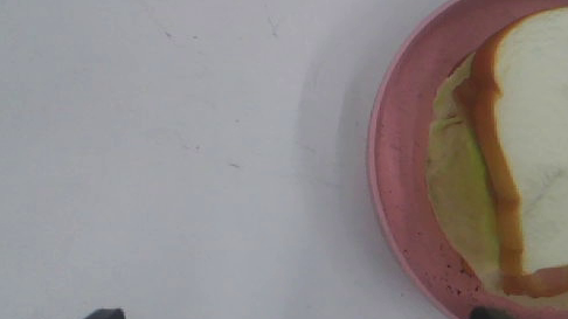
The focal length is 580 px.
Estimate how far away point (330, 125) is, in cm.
34.4
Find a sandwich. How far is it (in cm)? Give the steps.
Pixel: (548, 170)
Edge pixels: (549, 11), (549, 297)
Apparent size = 297 - 11 = 286 px
Physical size ≈ 15.5 cm
Depth = focal length × physical size / apparent size = 580 × 15.5 / 286 = 31.4 cm
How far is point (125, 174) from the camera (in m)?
0.326
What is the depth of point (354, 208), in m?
0.340
